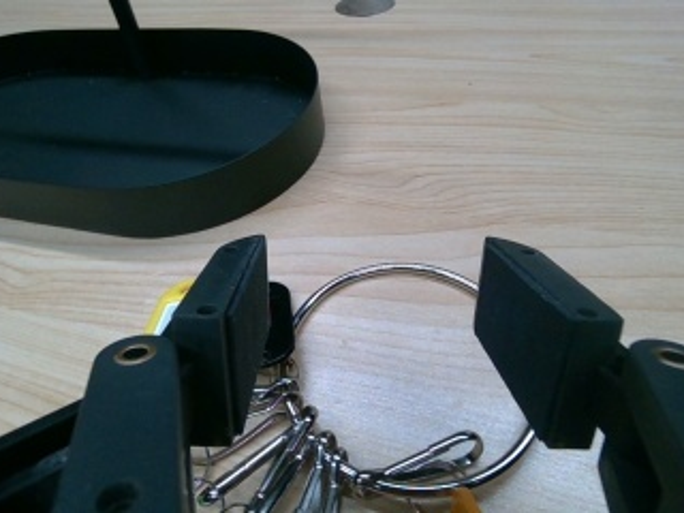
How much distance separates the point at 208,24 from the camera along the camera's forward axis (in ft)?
1.270

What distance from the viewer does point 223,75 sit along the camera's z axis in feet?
1.018

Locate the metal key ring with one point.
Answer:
(396, 375)

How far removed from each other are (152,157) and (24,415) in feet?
0.487

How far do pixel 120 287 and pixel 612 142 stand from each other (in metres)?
0.238

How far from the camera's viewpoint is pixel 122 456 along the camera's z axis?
0.166 ft

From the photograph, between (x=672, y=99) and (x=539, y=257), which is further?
(x=672, y=99)

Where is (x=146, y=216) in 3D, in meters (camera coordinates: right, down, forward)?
(-0.086, -0.017, 0.203)

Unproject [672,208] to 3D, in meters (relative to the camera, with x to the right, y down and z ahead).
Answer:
(0.138, -0.020, 0.194)

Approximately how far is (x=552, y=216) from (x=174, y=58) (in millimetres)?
262

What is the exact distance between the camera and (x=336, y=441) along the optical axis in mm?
141

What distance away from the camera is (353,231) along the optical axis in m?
0.203

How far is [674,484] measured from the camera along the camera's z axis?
0.168 ft

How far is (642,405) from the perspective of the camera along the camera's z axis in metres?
0.061

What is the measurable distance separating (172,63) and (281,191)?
0.531 feet

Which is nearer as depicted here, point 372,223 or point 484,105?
point 372,223

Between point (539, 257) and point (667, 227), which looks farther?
point (667, 227)

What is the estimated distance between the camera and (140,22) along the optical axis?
40.5 cm
